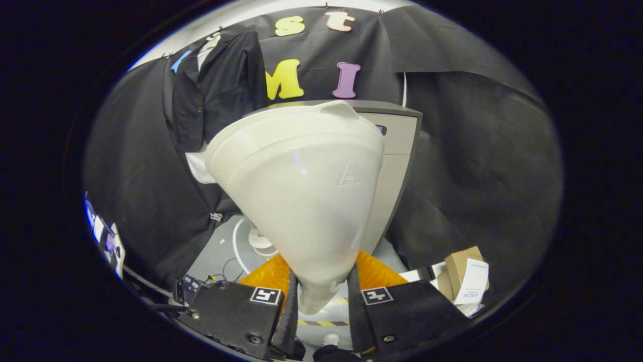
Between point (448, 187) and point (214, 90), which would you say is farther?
point (448, 187)

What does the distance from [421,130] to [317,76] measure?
0.699 meters

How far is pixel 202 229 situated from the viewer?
47.97 inches

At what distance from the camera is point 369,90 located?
2.679 feet

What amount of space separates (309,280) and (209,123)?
65.9 cm

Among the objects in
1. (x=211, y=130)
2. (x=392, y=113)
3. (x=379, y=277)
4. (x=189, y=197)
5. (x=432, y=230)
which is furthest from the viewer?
(x=189, y=197)

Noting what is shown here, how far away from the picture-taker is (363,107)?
368 mm

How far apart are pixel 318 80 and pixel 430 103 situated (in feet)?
2.112

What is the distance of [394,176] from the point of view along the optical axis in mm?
543

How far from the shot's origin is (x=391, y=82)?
0.749 m

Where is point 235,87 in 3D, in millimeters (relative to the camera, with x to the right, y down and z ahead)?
(-319, -401, 407)

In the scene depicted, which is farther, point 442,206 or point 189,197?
point 189,197

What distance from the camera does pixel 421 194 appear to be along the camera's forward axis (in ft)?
2.932

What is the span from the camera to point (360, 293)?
0.226 feet

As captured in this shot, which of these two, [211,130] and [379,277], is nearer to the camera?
[379,277]

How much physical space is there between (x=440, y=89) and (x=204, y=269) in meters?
2.070

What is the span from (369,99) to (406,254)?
123.2cm

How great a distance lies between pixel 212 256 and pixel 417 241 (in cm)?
161.1

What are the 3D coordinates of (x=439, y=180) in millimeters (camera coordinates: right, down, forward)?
(601, -42, 724)

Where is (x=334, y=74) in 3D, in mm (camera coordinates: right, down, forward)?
(50, -759, 742)

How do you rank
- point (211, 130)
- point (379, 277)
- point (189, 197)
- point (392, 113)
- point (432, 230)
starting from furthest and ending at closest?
point (189, 197) > point (432, 230) > point (211, 130) > point (392, 113) > point (379, 277)

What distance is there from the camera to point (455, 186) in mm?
619

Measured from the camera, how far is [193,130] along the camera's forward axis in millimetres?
424
